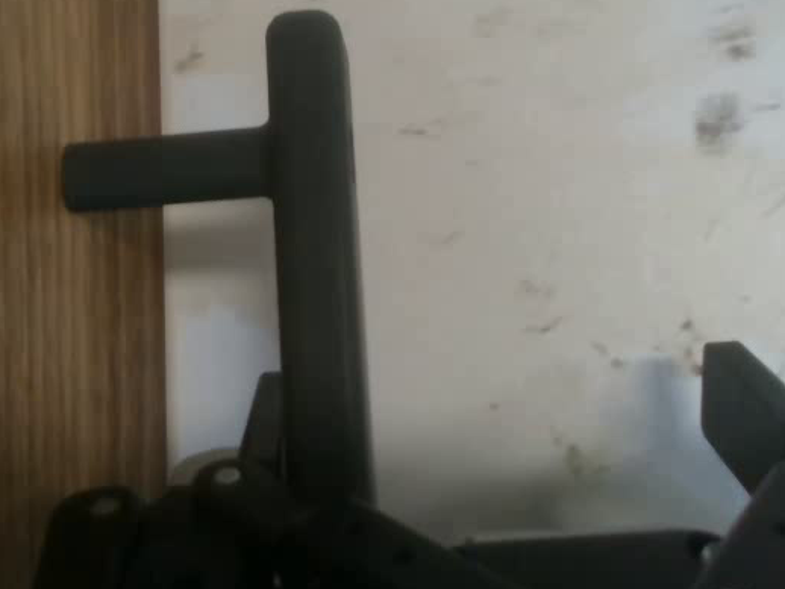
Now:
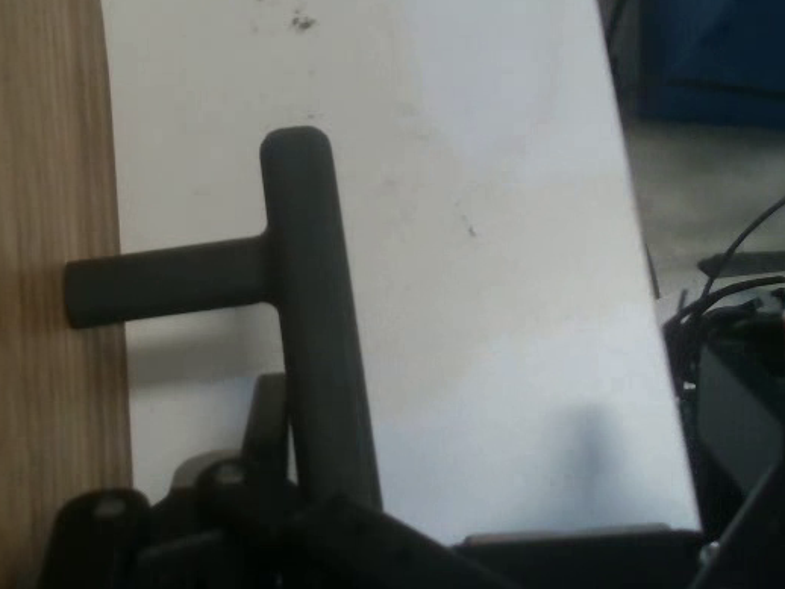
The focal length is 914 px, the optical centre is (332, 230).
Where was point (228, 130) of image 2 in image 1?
out of view
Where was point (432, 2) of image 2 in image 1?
out of view
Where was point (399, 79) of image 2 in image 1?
out of view
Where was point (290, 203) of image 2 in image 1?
moved
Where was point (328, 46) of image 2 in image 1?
out of view
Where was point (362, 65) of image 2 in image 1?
out of view
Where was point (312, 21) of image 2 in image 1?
out of view
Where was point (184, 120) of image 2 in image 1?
out of view
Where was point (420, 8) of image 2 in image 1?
out of view
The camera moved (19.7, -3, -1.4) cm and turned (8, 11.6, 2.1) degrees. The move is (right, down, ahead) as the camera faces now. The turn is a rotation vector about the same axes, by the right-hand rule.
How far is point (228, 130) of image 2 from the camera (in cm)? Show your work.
In image 1: out of view, so can't triangulate
Depth by eye ≈ 26.8 cm
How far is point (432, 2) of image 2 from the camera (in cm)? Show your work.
In image 1: out of view, so can't triangulate
Depth by eye ≈ 28.0 cm
